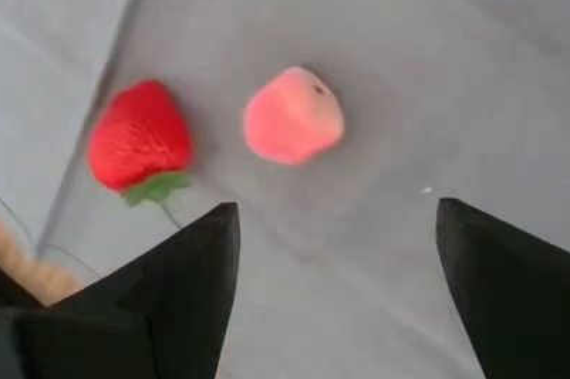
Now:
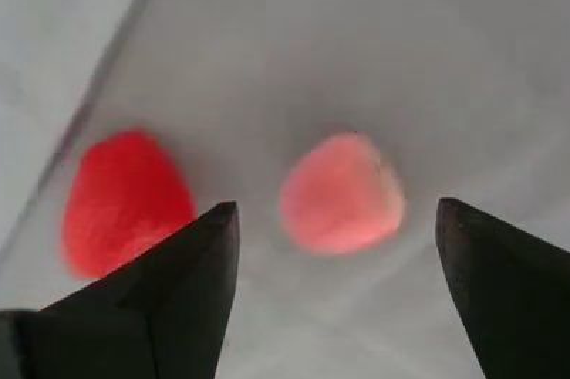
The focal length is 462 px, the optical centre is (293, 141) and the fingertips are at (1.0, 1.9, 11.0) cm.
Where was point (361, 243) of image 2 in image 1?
[311, 153]
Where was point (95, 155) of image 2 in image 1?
[122, 100]
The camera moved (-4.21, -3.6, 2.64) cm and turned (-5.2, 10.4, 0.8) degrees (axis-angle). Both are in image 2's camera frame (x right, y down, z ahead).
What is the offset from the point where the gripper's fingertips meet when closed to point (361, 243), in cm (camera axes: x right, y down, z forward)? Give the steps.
In image 1: (311, 153)
Lens distortion: small
Corrected for the turn = (311, 153) rotated by (5.2, -10.4, -0.8) degrees = (226, 111)
Disparity in x = 226 - 361 = -135 px
Pixels from centre = 226 - 293 = -67 px
Depth = (focal length × move right - pixels from centre × move ahead) / disparity = (462 × (-4.21) - (-67) × 2.64) / (-135) = (-1945.02 - (-176.88)) / (-135) = -1768.14 / (-135) = 13.1 cm
Right of the camera = (x - centre x) × depth / focal length = (361 - 293) × 13.1 / 462 = 1.9 cm
Down from the camera = (y - centre y) × depth / focal length = (243 - 141) × 13.1 / 462 = 2.9 cm
Offset = (right, down, depth) - fingertips = (1.9, 2.9, 13.1) - (1.0, 1.9, 11.0) = (0.9, 1.0, 2.1) cm
Between the fingers? no
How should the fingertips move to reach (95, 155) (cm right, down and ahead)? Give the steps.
In image 1: (122, 100)
Lens distortion: small
Corrected for the turn = (122, 100) rotated by (5.2, -10.4, -0.8) degrees = (15, 55)
Disparity in y = 55 - 155 = -100 px
Pixels from centre = 55 - 141 = -86 px
Depth = (focal length × move down - pixels from centre × move ahead) / disparity = (462 × (-3.6) - (-86) × 2.64) / (-100) = (-1663.2 - (-227.04)) / (-100) = -1436.16 / (-100) = 14.4 cm
Right of the camera = (x - centre x) × depth / focal length = (95 - 293) × 14.4 / 462 = -6.2 cm
Down from the camera = (y - centre y) × depth / focal length = (155 - 141) × 14.4 / 462 = 0.4 cm
Offset = (right, down, depth) - fingertips = (-6.2, 0.4, 14.4) - (1.0, 1.9, 11.0) = (-7.2, -1.5, 3.4) cm
Between the fingers? no
